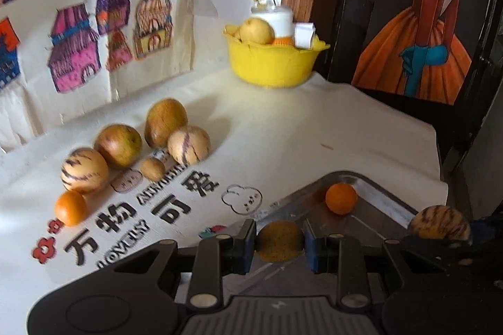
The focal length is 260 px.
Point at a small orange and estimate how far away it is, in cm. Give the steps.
Position in the image: (341, 197)
Opposite edges: (327, 191), (355, 205)
Apparent size = sqrt((355 - 327)^2 + (205 - 191)^2) = 31 px
Physical size: about 3.3 cm
Distance = focal length * physical size / apparent size = 260 * 3.3 / 31 = 27.7 cm
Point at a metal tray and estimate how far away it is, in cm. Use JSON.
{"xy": [380, 216], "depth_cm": 27.2}
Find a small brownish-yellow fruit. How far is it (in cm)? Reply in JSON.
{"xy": [152, 169], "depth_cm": 24.8}
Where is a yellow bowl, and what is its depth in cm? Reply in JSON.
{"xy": [270, 66], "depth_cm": 43.9}
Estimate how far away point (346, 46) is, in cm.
75.5
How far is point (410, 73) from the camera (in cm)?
85.5
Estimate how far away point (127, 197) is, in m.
0.235
